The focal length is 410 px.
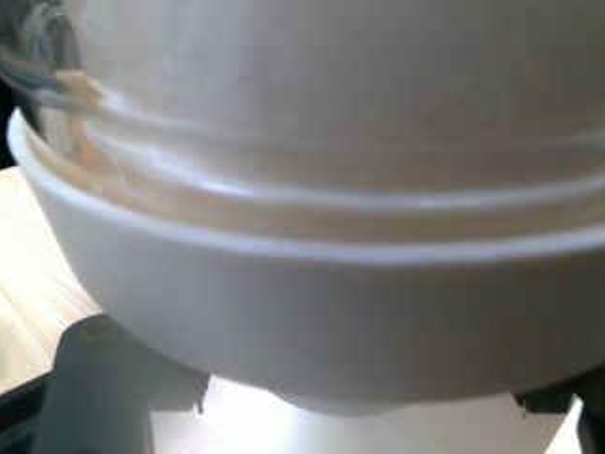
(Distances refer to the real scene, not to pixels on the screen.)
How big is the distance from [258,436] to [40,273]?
0.226 m

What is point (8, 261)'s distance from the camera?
0.330m

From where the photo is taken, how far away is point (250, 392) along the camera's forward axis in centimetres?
22.9

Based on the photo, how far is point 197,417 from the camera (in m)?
0.215

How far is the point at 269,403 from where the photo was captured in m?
0.222

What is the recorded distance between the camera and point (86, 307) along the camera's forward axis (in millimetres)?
285

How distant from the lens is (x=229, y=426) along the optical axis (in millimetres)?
211

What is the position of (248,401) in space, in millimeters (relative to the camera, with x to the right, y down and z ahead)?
(-29, 96, 224)

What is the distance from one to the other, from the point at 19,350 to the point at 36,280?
0.073 metres

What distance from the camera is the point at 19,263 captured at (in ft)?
1.076

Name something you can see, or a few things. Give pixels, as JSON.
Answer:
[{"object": "white cup", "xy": [360, 313]}]

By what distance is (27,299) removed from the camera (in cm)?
29.1

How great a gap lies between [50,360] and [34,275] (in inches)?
3.88

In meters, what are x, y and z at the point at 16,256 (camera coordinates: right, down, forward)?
(-0.235, 0.024, 0.336)
